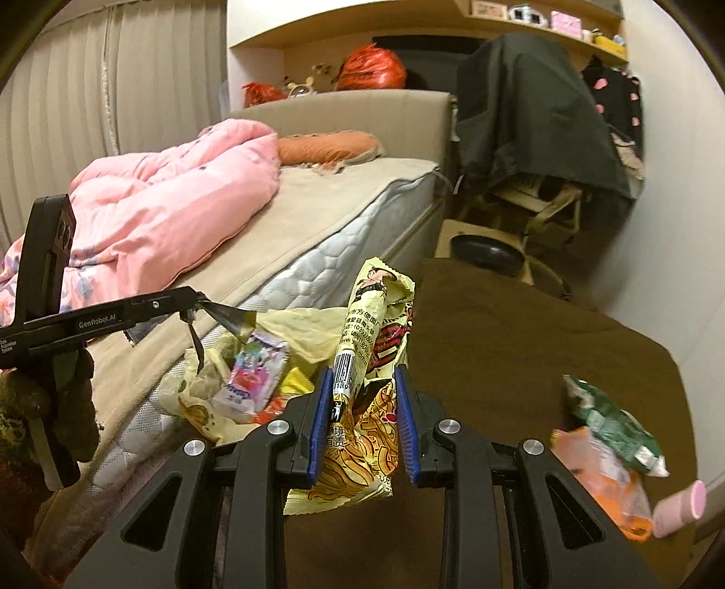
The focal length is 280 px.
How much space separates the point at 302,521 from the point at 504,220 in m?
1.462

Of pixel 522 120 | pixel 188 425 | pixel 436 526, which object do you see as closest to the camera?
pixel 436 526

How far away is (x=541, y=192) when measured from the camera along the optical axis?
2.655 ft

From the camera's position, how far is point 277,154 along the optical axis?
0.921 metres

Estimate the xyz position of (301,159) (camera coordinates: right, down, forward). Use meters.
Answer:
(-0.249, -0.581, 1.005)

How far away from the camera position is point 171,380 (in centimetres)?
26.7

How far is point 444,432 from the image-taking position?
2.92 inches

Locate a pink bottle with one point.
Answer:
(680,508)

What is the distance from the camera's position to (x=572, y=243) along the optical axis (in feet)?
2.978

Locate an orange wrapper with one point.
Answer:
(603,476)

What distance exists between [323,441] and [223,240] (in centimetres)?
48.6

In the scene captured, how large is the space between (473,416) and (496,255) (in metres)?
0.705

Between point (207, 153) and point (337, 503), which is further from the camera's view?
point (207, 153)

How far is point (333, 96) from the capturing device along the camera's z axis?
1.090 meters

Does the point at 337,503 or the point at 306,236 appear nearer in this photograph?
the point at 337,503

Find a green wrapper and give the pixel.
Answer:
(607, 422)

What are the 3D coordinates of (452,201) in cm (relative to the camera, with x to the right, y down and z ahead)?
(47.4, -54.3, 136.8)

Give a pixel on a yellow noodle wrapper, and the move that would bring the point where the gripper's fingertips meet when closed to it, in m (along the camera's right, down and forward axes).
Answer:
(374, 363), offset (0.004, -0.009, 0.001)

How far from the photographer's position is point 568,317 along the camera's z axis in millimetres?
329

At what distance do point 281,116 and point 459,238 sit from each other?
1202 millimetres

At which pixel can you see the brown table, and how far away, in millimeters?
(521, 345), 296 millimeters

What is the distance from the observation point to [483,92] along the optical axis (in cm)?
69.8
